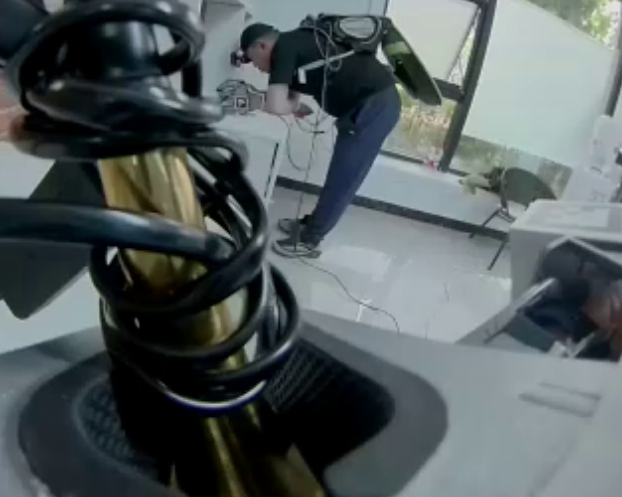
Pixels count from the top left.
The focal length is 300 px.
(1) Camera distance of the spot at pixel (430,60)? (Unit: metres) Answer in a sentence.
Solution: From where the picture was taken, the spot at pixel (430,60) is about 2.14 m away.
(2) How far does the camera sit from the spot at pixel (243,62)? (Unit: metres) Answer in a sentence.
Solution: The camera sees the spot at pixel (243,62) at a depth of 1.34 m.
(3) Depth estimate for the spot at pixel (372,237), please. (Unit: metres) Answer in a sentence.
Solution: Relative to the camera, the spot at pixel (372,237) sits at a depth of 2.25 m.
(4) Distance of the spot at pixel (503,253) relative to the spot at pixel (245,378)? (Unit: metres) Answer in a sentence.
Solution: The direct distance between the spot at pixel (245,378) and the spot at pixel (503,253) works out to 3.06 m.
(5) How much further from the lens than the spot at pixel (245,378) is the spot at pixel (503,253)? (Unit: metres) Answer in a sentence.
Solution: Depth-wise, the spot at pixel (503,253) exceeds the spot at pixel (245,378) by 2.53 m.
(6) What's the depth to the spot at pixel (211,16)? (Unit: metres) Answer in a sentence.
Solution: From the viewpoint of this photo, the spot at pixel (211,16) is 1.23 m away.
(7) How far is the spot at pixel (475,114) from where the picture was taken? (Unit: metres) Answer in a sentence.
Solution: From the look of it, the spot at pixel (475,114) is 2.41 m from the camera.
